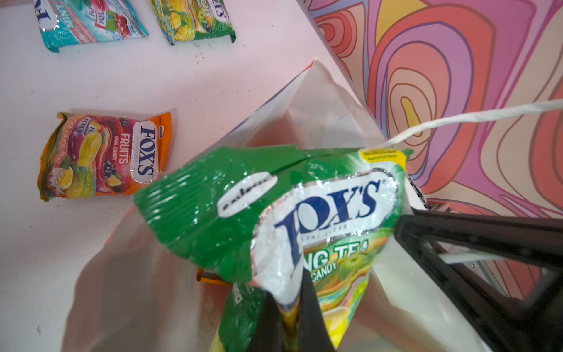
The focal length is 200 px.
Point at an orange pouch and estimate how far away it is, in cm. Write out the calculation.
Pixel: (104, 155)
Endpoints: (104, 116), (104, 195)
Size in the image = 195 - 116 = 79 px
Actual size: about 11.3 cm
Distance from the camera = focal length * actual size / size in the image = 200 * 11.3 / 79 = 28.6 cm
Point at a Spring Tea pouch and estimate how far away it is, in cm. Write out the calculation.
Pixel: (190, 20)
Endpoints: (159, 22), (230, 22)
Size in the image = 230 - 159 = 71 px
Actual size: about 13.4 cm
Distance from the camera = focal length * actual size / size in the image = 200 * 13.4 / 71 = 37.7 cm
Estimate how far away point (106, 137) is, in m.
0.29
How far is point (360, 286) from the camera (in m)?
0.12
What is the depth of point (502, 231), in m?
0.09
